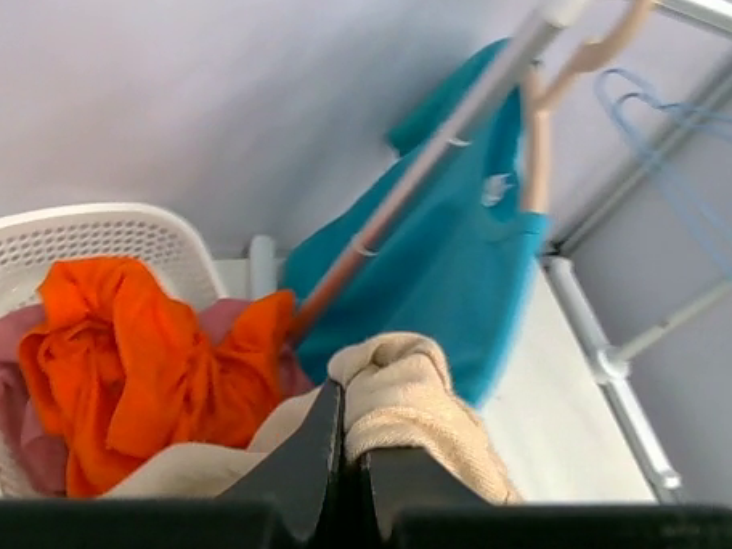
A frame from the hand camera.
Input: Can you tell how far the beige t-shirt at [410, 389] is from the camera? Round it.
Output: 12 cm
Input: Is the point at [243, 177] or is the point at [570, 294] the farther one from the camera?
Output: the point at [570, 294]
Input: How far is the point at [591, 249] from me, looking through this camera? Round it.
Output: 102 cm
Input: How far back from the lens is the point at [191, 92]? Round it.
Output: 58 cm
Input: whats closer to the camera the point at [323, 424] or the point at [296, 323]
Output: the point at [323, 424]
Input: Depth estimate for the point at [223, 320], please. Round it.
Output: 60 cm
